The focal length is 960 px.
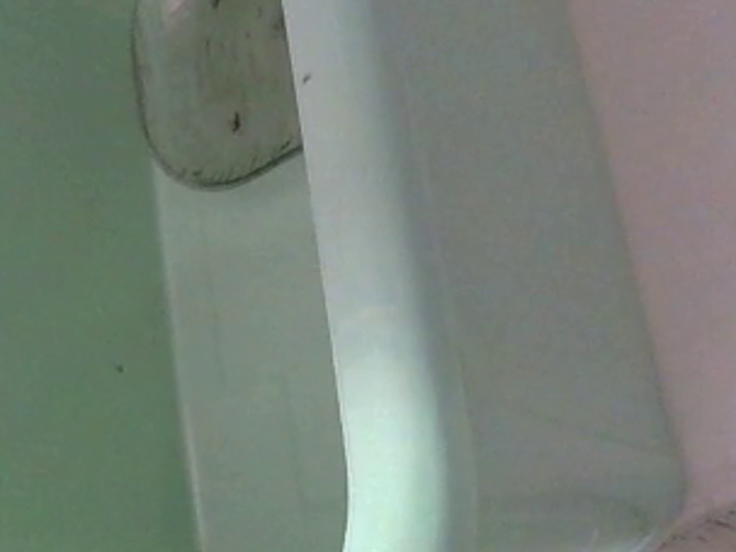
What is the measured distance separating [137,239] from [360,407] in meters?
0.316

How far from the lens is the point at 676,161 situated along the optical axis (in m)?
0.309

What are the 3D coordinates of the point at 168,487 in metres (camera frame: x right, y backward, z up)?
(-0.084, -0.391, -0.089)

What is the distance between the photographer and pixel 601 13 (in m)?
0.332

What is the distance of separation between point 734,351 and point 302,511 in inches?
6.59

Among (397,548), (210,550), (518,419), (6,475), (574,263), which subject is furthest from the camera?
(210,550)

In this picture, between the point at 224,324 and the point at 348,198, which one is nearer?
the point at 348,198

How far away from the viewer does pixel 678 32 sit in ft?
1.036

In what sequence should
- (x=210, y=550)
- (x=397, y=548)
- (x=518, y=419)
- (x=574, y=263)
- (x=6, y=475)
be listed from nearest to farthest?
(x=397, y=548)
(x=518, y=419)
(x=574, y=263)
(x=6, y=475)
(x=210, y=550)

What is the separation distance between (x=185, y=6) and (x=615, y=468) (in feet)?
0.978

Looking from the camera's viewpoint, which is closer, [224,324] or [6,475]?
[6,475]

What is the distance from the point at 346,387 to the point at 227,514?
0.275m

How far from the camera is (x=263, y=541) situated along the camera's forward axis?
0.373 metres

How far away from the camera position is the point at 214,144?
0.421 metres

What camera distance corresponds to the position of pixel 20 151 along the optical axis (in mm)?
389

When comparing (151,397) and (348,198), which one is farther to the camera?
(151,397)

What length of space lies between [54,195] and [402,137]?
29.3 centimetres

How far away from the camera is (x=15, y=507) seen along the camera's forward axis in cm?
33.3

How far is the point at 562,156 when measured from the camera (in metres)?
0.284

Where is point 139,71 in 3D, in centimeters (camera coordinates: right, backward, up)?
(-10.8, -44.8, 9.6)

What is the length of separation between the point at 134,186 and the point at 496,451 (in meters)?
0.285

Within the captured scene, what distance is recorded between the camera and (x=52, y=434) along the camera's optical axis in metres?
0.356

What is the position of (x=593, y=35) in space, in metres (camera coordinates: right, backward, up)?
(0.075, -0.333, 0.080)
